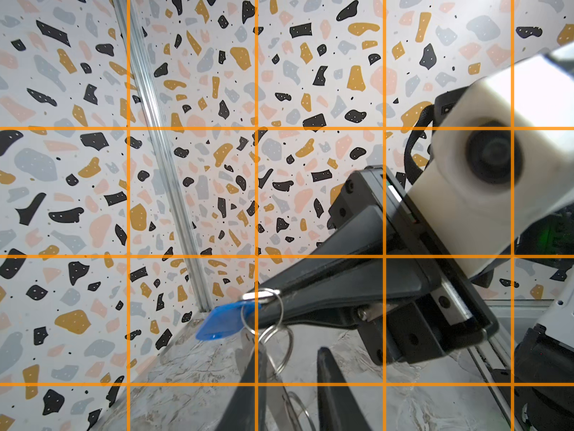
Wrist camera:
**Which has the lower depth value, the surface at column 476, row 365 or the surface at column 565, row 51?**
surface at column 565, row 51

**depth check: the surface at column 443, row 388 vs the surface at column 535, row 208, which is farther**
surface at column 443, row 388

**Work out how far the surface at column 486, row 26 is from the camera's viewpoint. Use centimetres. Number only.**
50

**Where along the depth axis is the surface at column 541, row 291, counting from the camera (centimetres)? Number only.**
56

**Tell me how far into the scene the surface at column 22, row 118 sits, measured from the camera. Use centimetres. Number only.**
45

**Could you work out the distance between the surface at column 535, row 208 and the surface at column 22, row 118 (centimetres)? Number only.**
68

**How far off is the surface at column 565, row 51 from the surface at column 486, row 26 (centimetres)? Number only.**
64

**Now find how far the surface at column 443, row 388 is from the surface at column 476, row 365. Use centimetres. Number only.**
9

